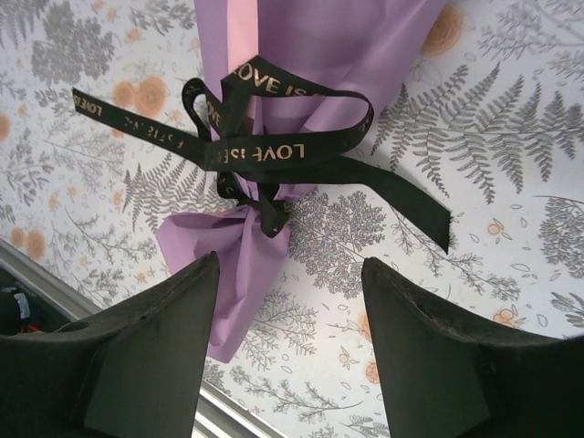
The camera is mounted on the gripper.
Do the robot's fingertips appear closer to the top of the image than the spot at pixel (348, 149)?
No.

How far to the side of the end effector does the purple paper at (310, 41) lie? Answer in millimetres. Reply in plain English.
Close to 14 mm right.

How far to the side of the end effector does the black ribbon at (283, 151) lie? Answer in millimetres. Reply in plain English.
Close to 6 mm left.

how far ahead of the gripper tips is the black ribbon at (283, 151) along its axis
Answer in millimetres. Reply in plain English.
118 mm in the pointing direction.

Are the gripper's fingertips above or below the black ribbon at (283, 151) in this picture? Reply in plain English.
The gripper's fingertips appear below the black ribbon at (283, 151) in the picture.

